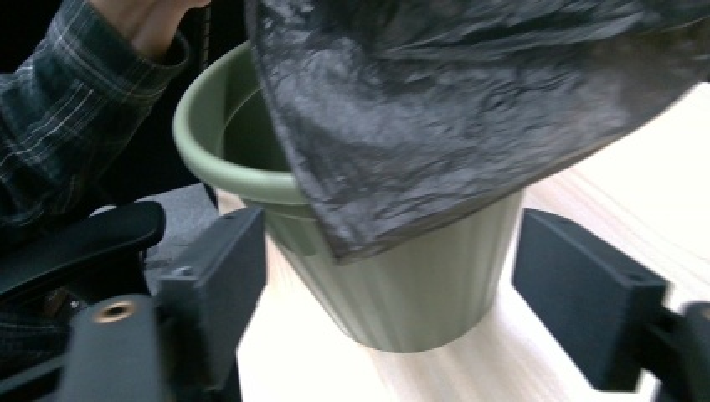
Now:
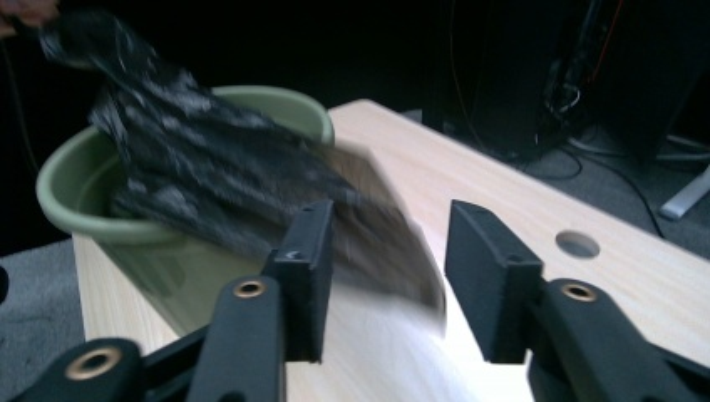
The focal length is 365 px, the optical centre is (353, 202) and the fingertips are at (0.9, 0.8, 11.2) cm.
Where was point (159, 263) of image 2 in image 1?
[312, 225]
